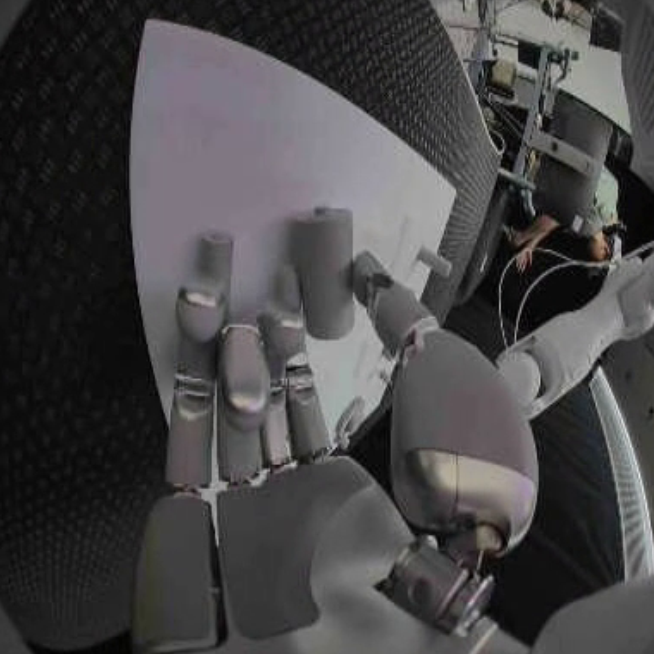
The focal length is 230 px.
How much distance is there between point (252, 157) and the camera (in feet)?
0.307

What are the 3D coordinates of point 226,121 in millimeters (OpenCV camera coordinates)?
(-43, -70, 78)

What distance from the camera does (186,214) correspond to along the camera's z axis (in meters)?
0.085

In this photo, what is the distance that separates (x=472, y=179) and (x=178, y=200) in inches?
18.34

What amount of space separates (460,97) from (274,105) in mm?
264

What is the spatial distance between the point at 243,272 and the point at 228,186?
0.039 metres

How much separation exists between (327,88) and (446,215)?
0.910ft

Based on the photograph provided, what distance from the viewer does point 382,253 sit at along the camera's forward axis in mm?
212

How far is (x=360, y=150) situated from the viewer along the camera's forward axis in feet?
0.449

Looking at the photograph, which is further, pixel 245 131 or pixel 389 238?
pixel 389 238

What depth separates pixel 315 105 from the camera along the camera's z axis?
0.101 m

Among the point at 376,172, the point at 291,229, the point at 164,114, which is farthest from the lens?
the point at 376,172

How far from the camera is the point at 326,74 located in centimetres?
9.7

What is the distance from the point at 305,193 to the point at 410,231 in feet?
0.506

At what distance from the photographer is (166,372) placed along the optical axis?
4.20 inches

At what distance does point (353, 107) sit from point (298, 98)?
42 mm

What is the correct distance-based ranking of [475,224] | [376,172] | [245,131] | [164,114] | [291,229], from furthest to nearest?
1. [475,224]
2. [376,172]
3. [291,229]
4. [245,131]
5. [164,114]

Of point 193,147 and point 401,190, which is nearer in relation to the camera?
point 193,147

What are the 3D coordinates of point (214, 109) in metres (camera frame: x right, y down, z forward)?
(-0.047, -0.071, 0.072)

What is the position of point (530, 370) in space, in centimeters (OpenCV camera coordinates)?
(32.3, 5.6, 27.7)

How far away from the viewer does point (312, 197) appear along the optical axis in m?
0.129

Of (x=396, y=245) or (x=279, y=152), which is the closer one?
(x=279, y=152)

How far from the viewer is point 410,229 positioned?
234 millimetres
